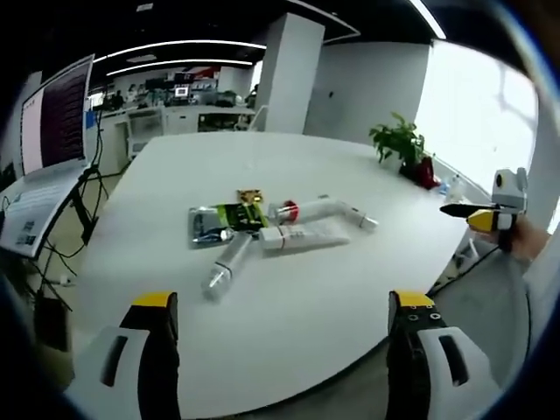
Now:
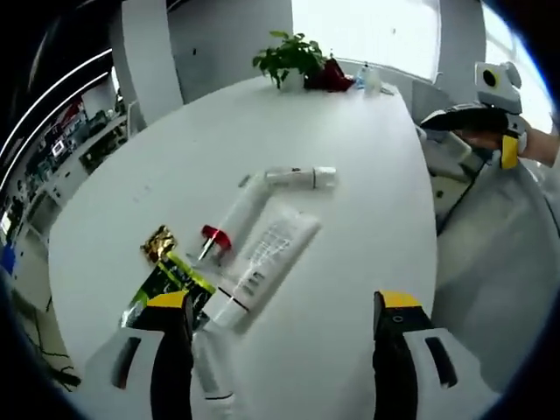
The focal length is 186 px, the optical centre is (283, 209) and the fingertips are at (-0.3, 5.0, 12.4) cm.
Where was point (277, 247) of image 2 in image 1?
[319, 232]
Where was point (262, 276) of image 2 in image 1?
[303, 236]
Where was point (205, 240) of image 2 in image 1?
[283, 205]
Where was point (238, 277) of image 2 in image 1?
[292, 229]
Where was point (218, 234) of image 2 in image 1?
[294, 208]
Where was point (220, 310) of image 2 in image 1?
[271, 233]
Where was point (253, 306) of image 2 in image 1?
[287, 248]
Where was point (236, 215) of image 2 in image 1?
[309, 209]
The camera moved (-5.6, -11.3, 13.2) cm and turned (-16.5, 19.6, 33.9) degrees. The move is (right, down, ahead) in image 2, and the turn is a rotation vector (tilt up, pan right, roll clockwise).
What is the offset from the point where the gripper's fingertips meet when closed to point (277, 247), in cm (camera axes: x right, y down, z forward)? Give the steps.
Same point in image 1: (319, 232)
Lens distortion: small
Corrected for the turn = (319, 232) rotated by (16.5, -19.6, -33.9) degrees = (249, 175)
Shift in y = 175 - 247 = -72 px
Pixels from centre = 175 - 209 = -34 px
Depth = (focal length * move down - pixels from centre * move ahead) / shift = (186 * (-11.3) - (-34) * 13.2) / (-72) = (-2101.8 - (-448.8)) / (-72) = -1653 / (-72) = 23.0 cm
Right of the camera = (x - centre x) * depth / focal length = (277 - 283) * 23.0 / 186 = -0.7 cm
Down from the camera = (y - centre y) * depth / focal length = (247 - 209) * 23.0 / 186 = 4.7 cm
From the fingertips = (right, down, depth) - fingertips = (-0.7, 4.7, 23.0) - (-0.3, 5.0, 12.4) = (-0.4, -0.3, 10.6) cm
Between the fingers? no
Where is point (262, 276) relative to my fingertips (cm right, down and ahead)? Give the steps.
Same point in image 1: (303, 236)
Lens distortion: small
Corrected for the turn = (303, 236) rotated by (16.5, -19.6, -33.9) degrees = (238, 187)
Shift in y = 187 - 276 = -89 px
Pixels from centre = 187 - 209 = -22 px
Depth = (focal length * move down - pixels from centre * move ahead) / shift = (186 * (-11.3) - (-22) * 13.2) / (-89) = (-2101.8 - (-290.4)) / (-89) = -1811.4 / (-89) = 20.4 cm
Right of the camera: about -2.5 cm
Down from the camera: about 7.7 cm
From the fingertips = (right, down, depth) - fingertips = (-2.5, 7.7, 20.4) - (-0.3, 5.0, 12.4) = (-2.2, 2.7, 8.0) cm
Between the fingers? no
